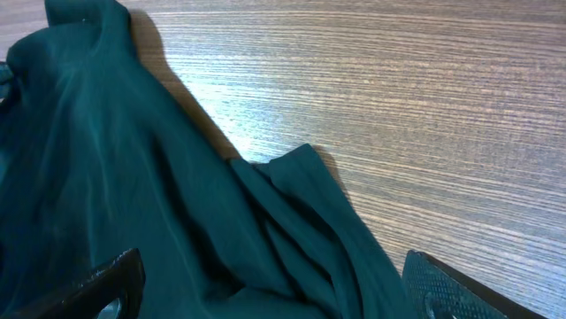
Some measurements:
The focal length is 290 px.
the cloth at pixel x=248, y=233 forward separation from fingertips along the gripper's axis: 10 cm
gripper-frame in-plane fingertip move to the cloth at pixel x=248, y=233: left 2 cm and down 7 cm
